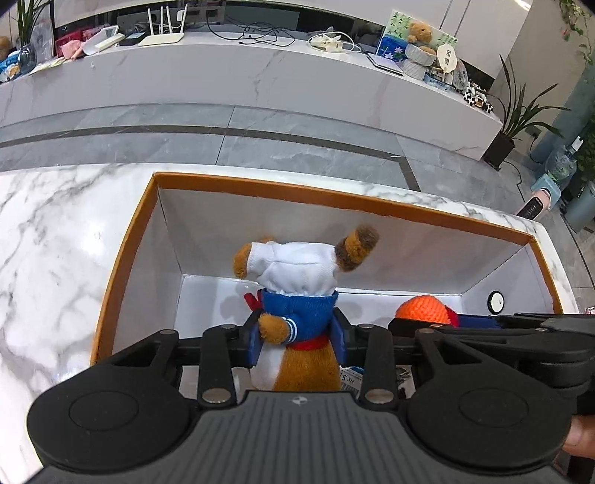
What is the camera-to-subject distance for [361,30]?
1.008 m

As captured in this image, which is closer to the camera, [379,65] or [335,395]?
[335,395]

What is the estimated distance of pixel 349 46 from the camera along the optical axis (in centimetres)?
104.8

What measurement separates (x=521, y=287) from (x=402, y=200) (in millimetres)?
183

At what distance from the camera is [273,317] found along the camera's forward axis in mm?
118

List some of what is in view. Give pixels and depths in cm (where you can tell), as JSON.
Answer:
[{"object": "brown plush dog", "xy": [297, 267], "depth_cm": 12.6}, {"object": "orange ball", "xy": [422, 311]}, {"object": "white marble table", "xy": [55, 261]}, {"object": "orange-rimmed white box", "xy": [334, 197], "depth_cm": 14.3}]

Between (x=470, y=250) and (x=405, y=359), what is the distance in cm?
14.0

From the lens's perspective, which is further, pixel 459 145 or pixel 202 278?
pixel 459 145

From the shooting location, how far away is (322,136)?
105.8 cm

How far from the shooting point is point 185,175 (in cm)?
12.8

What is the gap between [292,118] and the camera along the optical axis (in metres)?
1.092

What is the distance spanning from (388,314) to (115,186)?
31.1 centimetres

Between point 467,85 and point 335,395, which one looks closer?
point 335,395

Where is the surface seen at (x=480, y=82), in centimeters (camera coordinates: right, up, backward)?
(103.4, 94.9, -110.3)

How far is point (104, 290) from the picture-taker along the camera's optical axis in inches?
7.62

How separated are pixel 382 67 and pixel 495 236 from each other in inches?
44.74

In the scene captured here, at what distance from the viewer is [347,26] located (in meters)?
1.001

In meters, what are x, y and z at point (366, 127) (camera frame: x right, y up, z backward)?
(0.318, 0.567, -1.180)
